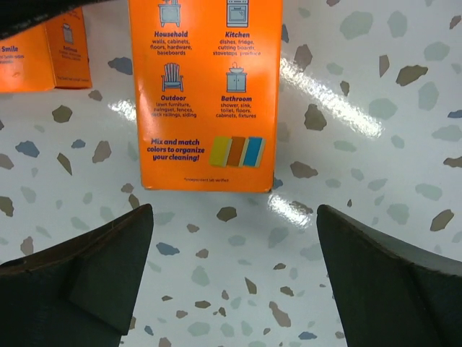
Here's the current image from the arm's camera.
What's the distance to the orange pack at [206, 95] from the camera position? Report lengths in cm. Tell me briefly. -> The depth of the orange pack at [206, 95] is 13.5 centimetres.
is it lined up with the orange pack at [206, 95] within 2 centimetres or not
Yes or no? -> no
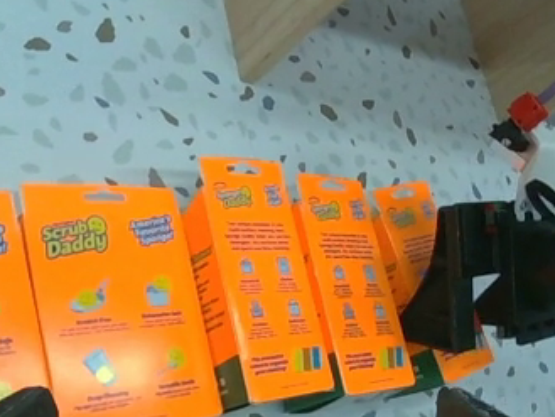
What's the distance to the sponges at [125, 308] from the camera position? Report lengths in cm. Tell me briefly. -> The depth of the sponges at [125, 308] is 38.5 centimetres.
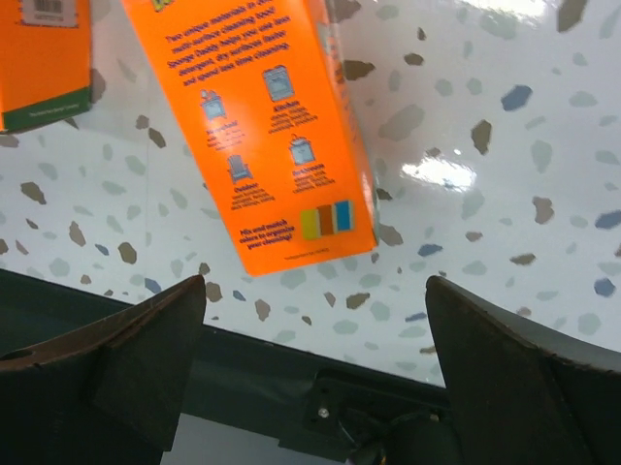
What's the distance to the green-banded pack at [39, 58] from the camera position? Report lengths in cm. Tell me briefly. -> The depth of the green-banded pack at [39, 58] is 18.8 centimetres.
